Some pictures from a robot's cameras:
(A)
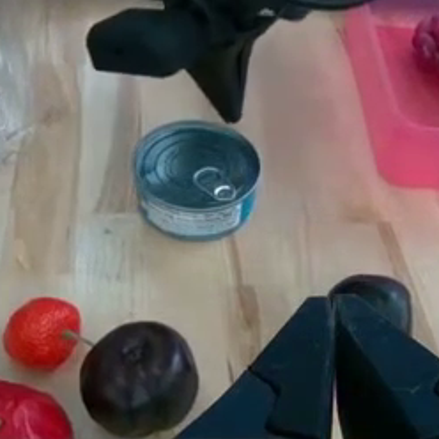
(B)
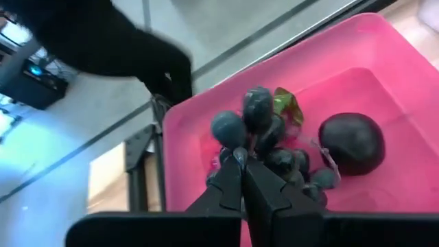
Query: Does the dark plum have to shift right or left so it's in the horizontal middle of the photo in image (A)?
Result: right
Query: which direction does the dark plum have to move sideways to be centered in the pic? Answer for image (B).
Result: left
